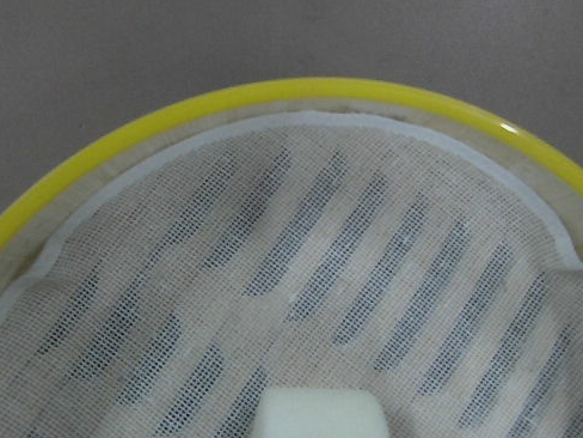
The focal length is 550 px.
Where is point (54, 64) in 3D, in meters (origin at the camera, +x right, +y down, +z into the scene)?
(-0.089, -0.058, 0.209)

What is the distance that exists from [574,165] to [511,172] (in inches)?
0.75

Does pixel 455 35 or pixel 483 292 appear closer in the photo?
pixel 483 292

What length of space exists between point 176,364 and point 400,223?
8.3 centimetres

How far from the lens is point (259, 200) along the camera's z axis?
0.176 meters

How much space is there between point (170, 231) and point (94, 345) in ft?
0.132

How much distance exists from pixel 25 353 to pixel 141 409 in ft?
0.122

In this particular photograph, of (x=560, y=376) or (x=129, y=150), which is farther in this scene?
(x=560, y=376)

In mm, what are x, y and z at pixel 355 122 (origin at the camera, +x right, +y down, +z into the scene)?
(19, -29, 165)

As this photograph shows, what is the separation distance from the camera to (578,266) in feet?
0.556

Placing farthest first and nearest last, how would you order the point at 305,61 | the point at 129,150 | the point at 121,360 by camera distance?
1. the point at 305,61
2. the point at 121,360
3. the point at 129,150

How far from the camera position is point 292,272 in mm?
176

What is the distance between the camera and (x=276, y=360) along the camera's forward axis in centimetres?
17.2

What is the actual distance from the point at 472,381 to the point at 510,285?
1.30 inches

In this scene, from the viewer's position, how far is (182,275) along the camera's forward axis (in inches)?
6.76

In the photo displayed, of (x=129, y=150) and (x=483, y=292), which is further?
(x=483, y=292)

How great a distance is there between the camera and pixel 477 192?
174mm

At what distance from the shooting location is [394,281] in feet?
0.584

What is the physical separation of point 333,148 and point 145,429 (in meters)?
0.102

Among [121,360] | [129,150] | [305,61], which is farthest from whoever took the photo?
[305,61]

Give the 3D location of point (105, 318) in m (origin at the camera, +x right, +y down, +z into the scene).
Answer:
(-0.056, 0.030, 0.167)

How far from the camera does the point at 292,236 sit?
0.580 ft

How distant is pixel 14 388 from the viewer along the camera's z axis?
159 millimetres
